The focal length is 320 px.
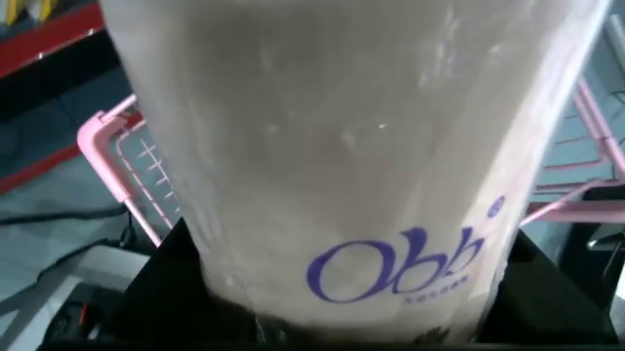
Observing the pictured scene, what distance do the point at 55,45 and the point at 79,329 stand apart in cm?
64.4

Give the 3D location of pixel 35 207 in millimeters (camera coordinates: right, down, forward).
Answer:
(-784, 89, 907)

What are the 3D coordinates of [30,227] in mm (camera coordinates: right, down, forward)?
(-799, 147, 910)

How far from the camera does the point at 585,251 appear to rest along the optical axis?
3.734 feet

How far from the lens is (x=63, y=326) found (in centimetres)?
76.8

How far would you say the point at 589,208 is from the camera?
35.5 centimetres

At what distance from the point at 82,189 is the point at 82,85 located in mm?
299

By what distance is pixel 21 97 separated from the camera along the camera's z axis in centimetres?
82.1

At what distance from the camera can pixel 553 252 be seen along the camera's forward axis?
1187mm

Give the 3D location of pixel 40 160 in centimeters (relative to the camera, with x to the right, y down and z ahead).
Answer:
(-72.2, -4.2, 85.1)

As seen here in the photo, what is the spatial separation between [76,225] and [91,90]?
39.6cm

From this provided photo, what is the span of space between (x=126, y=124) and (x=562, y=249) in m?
1.48

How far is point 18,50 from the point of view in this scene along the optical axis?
1.659 ft

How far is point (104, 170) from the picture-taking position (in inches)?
12.01

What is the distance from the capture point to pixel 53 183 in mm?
911

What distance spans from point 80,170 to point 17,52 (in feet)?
1.62

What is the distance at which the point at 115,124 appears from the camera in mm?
311

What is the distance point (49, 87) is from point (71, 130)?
11.8 cm
